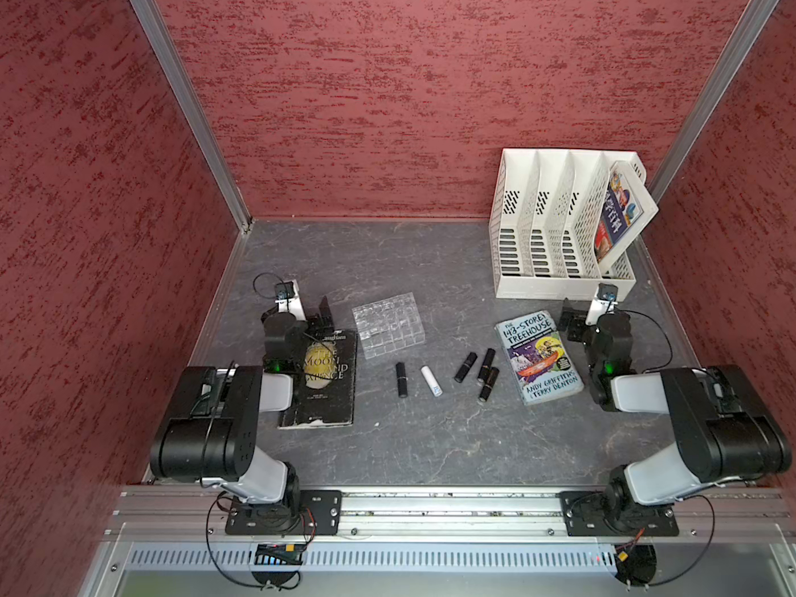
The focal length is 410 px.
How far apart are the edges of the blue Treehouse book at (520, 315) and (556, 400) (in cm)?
20.5
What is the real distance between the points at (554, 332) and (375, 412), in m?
0.44
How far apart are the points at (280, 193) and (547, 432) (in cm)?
93.6
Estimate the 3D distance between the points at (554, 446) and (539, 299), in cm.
35.9
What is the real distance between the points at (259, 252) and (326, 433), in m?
0.56
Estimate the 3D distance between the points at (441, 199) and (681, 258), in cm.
66.0
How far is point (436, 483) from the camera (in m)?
0.79
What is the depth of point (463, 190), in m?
1.19
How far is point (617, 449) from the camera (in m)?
0.83
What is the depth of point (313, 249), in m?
1.16
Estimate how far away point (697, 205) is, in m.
1.02
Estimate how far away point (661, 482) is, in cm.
58.0
